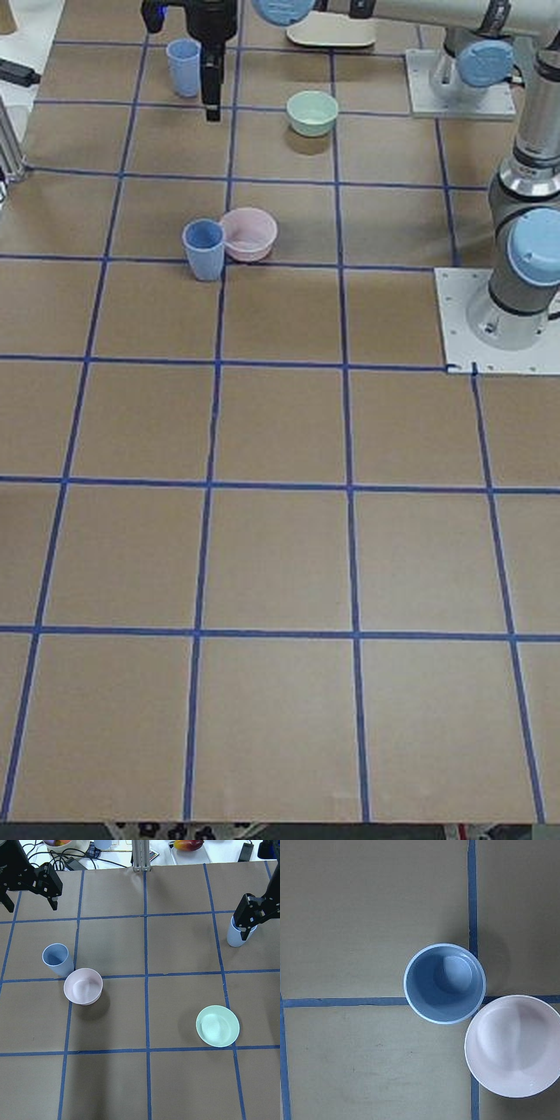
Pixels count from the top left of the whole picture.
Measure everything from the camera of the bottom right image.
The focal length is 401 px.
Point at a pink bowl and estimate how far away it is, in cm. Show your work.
Pixel: (517, 1046)
Opposite edges: (480, 1083), (554, 1009)
Apparent size = √((554 − 480)² + (1083 − 1009)²) = 105 px
Physical size ≈ 11.9 cm
Distance = focal length × physical size ÷ apparent size = 401 × 11.9 ÷ 105 = 45.4 cm
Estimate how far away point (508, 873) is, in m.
0.470
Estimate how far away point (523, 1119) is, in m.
0.508
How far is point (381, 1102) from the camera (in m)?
0.507
